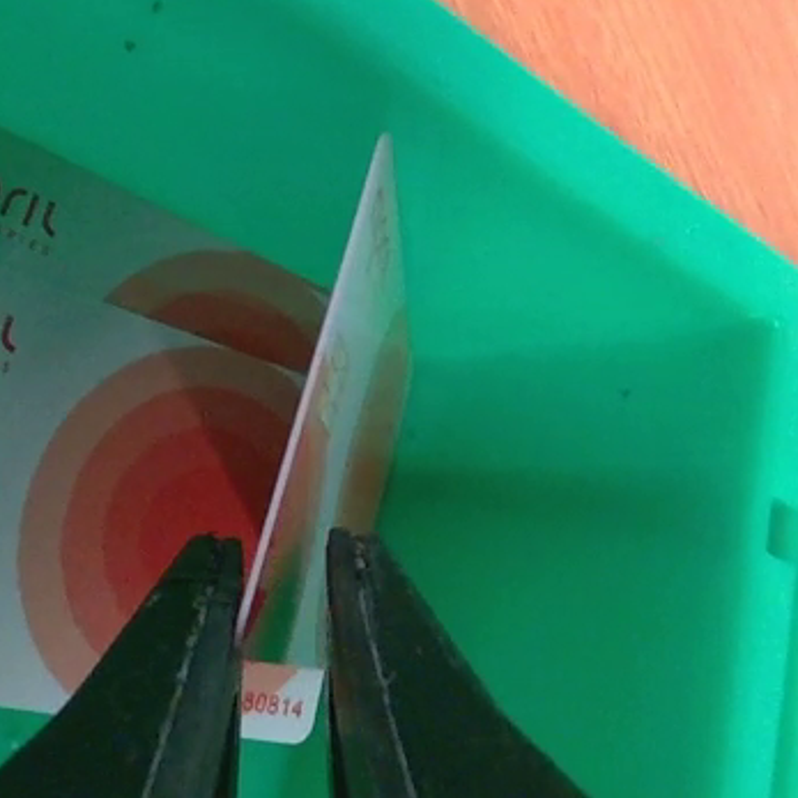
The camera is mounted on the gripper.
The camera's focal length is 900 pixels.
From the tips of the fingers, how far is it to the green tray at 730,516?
5.4cm
